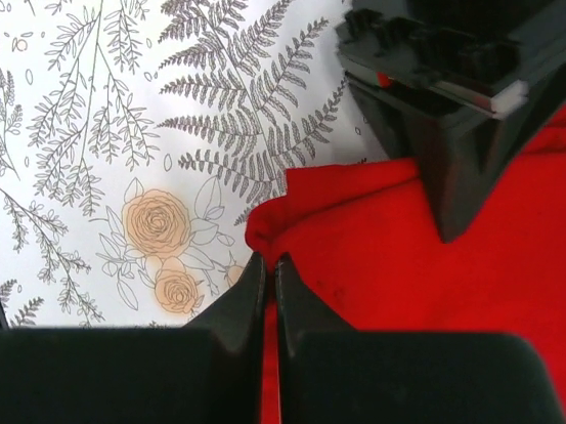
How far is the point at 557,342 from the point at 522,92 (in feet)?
0.500

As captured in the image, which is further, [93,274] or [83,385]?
[93,274]

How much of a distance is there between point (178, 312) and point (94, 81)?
0.453ft

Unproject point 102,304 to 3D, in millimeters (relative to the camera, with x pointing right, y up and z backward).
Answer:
(-109, -56, -240)

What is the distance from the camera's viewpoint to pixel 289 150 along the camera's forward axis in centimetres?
21.1

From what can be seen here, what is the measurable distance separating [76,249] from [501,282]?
228mm

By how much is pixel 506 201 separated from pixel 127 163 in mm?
192

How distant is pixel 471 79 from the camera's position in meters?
0.102

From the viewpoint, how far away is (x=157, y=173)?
0.722 ft

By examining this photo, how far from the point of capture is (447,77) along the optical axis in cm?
10.9

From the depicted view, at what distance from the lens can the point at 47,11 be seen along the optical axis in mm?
207

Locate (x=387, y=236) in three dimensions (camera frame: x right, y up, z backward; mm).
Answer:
(42, -10, -162)

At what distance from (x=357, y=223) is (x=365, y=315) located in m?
0.040

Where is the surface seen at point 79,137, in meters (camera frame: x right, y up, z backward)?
(-0.113, 0.041, -0.220)

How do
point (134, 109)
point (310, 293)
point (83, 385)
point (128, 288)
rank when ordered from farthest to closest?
point (128, 288), point (134, 109), point (310, 293), point (83, 385)

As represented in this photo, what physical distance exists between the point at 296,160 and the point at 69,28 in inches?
5.49

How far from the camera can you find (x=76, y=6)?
8.08 inches

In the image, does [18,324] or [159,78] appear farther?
[18,324]

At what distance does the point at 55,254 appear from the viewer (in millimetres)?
236

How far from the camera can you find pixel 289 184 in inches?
5.62

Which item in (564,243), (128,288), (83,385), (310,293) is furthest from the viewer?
(128,288)

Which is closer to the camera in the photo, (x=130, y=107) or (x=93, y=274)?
(x=130, y=107)

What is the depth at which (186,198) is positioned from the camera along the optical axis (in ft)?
0.727
